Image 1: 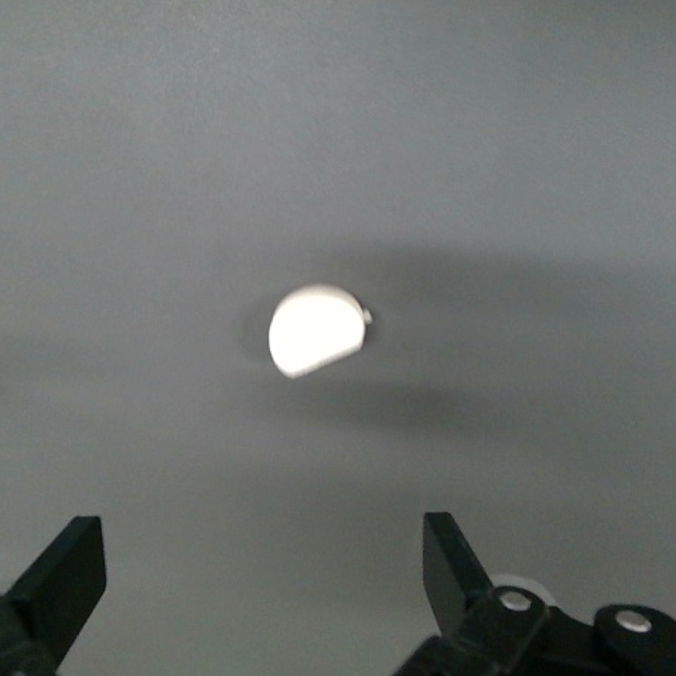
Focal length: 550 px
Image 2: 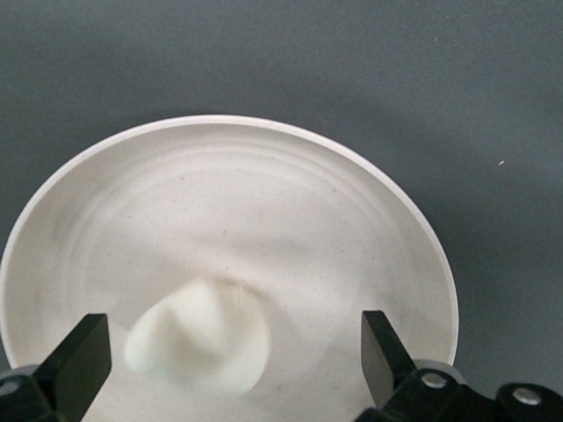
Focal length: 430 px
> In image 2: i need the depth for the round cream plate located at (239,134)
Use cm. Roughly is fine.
The round cream plate located at (239,134) sits 18 cm from the camera.
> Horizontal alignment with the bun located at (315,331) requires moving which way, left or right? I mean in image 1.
The side of the gripper that the bun located at (315,331) is on is the right.
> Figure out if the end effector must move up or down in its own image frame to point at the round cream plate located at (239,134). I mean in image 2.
In image space, the end effector points at the round cream plate located at (239,134) after moving up.
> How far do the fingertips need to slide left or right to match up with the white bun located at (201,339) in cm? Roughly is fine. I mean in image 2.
Relative to the jaws, the side-to-side position of the white bun located at (201,339) is 2 cm to the left.
